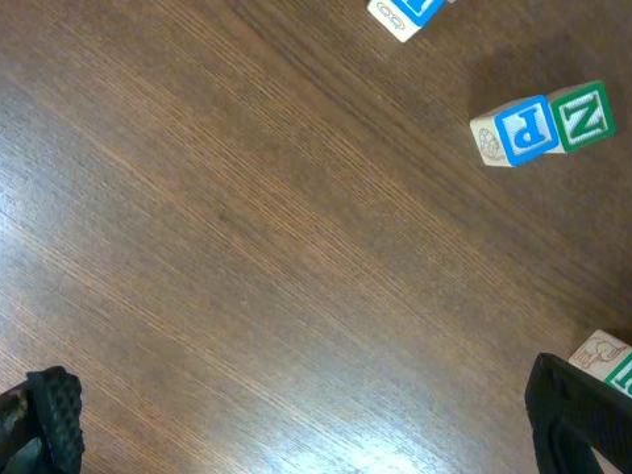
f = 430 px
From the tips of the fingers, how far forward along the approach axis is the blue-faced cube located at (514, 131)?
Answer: 160 millimeters
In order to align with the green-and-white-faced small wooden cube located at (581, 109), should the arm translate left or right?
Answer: Right
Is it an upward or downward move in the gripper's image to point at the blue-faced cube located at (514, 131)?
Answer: Up
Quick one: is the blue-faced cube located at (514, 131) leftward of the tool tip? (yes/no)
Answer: No
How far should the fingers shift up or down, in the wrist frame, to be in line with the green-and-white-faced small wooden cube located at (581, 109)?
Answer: Up by 34 millimeters
